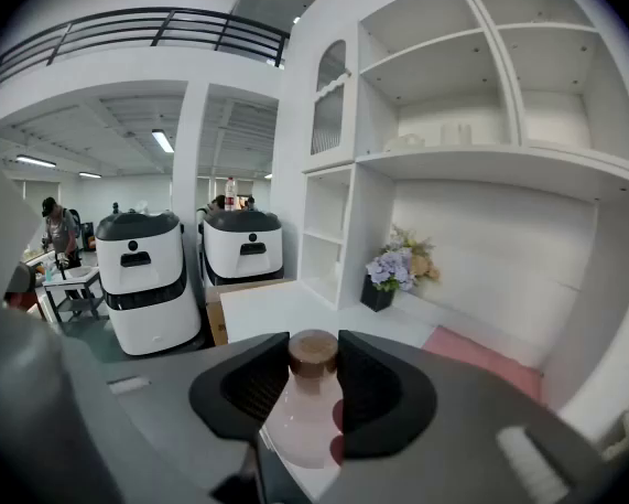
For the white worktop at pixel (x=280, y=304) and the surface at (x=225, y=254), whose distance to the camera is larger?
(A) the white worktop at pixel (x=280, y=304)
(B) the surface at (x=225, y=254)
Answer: (B)
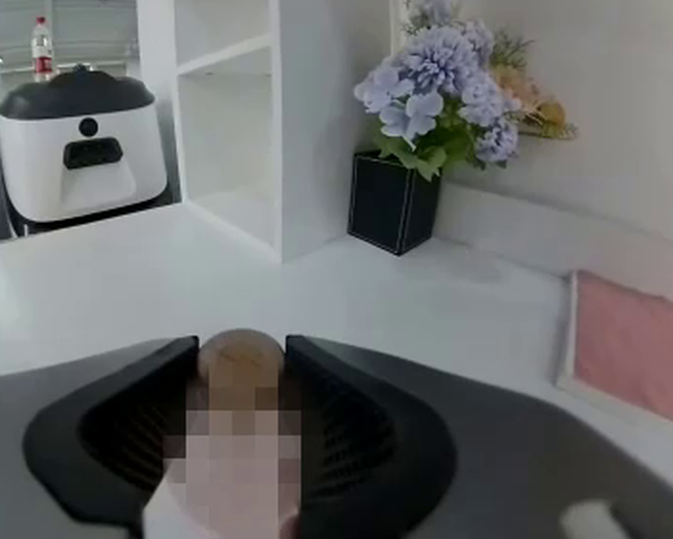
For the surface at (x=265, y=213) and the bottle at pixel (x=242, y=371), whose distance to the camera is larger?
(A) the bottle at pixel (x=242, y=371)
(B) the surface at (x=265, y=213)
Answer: (B)
